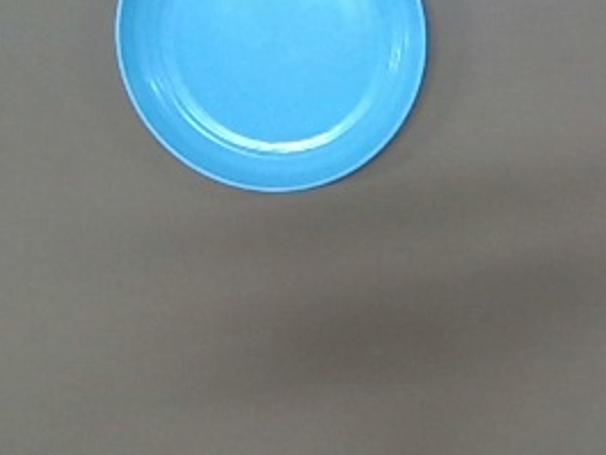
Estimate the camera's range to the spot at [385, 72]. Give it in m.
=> I'd estimate 0.573 meters.
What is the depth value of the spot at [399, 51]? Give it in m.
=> The spot at [399, 51] sits about 0.566 meters away.
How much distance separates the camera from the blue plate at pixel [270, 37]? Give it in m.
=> The camera is 0.580 meters from the blue plate at pixel [270, 37].
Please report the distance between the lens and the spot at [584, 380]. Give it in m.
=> The camera is 0.629 meters from the spot at [584, 380].
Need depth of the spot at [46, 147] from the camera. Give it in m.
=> I'd say 0.627 meters.
